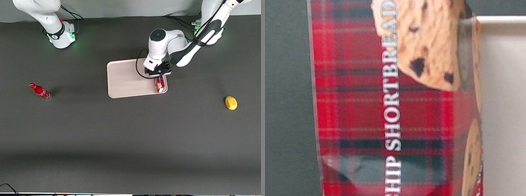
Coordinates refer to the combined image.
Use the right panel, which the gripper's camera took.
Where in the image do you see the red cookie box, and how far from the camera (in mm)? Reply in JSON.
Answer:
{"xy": [401, 175], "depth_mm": 111}

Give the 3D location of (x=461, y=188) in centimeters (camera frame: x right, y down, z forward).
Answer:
(2.2, 3.0, 12.2)

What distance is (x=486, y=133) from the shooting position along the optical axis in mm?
181

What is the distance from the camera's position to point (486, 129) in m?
0.181

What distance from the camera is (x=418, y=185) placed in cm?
10.9

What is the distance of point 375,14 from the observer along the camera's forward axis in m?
0.115

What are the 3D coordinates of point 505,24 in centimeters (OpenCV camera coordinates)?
(5.2, -3.5, 18.2)

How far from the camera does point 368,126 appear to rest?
0.115 m

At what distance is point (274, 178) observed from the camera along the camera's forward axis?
0.206 metres

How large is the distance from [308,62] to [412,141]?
10.9 centimetres

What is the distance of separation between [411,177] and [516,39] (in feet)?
0.335

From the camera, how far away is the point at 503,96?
0.591 feet

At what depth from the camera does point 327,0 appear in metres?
0.118

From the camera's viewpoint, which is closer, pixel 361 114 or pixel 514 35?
pixel 361 114

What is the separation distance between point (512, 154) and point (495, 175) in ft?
0.043

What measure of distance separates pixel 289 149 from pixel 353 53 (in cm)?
10.5

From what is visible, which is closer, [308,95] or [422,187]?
[422,187]

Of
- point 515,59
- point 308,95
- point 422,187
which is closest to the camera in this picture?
point 422,187
